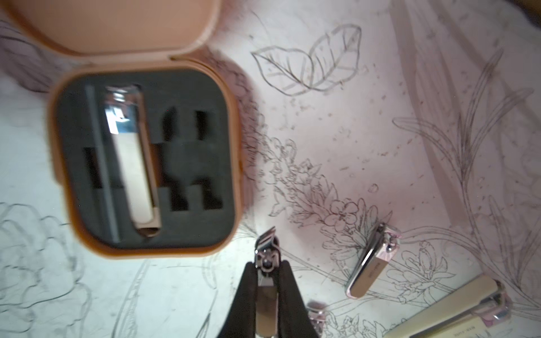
Q1. How far away does the spot at (300, 109) sit from the point where this was shot in mm? Reply in plain English.
A1. Close to 121 mm.

Q2. Compute the depth of the spot at (66, 11) in camera coordinates. (Unit: mm) Reply in plain English.
A2. The depth is 96 mm.

Q3. Estimate the camera's range to the spot at (64, 18). (Unit: mm) Reply in plain English.
A3. That's 98 mm.

Q4. Check whether the distance from the camera to the spot at (486, 183) exceeds 300 mm.
A4. no

Q5. Please tell me the depth of the spot at (483, 285) as seen from the camera. (Unit: mm) Reply in plain English.
A5. 129 mm or so.

Q6. Looking at this photo, what's the depth of the spot at (470, 318) in mm? Reply in plain English.
A6. Its depth is about 124 mm.

Q7. Straight-line distance, the spot at (483, 285) to the spot at (300, 109) in mm? Reply in plain English.
A7. Somewhere around 167 mm.

Q8. Estimate the true distance between the spot at (486, 183) and the spot at (64, 18). (Unit: mm) Reply in plain English.
A8. Somewhere around 264 mm.

